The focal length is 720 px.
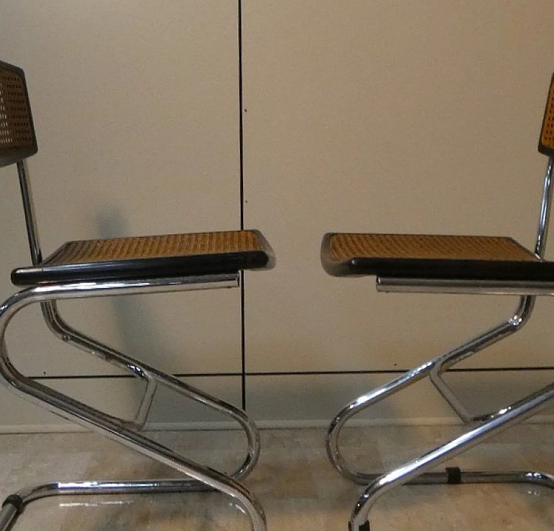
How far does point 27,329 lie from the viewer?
64.4 inches

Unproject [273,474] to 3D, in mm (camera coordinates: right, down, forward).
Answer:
(-7, 426, 1452)

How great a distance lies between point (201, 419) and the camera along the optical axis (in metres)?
1.67

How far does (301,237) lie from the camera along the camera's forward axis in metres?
1.59

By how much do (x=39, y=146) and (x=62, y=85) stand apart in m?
0.14

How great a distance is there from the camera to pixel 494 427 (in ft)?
3.48

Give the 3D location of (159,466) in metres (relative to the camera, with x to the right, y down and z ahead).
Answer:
(-0.24, 0.42, 1.49)

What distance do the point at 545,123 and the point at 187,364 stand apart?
0.92 meters

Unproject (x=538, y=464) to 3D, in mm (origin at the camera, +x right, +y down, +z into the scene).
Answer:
(551, 420, 1489)

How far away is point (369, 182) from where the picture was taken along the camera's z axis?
5.17 feet

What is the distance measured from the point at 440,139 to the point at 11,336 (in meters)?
1.06

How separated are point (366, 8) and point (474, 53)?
251 mm

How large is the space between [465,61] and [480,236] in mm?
435

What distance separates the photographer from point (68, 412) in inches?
41.2

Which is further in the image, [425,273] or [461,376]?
[461,376]

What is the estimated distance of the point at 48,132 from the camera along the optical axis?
154cm

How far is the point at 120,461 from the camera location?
1.51m

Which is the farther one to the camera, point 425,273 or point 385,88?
point 385,88

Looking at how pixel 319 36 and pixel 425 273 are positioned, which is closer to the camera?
pixel 425 273

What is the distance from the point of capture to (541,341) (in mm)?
1665

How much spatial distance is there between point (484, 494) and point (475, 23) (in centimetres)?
97
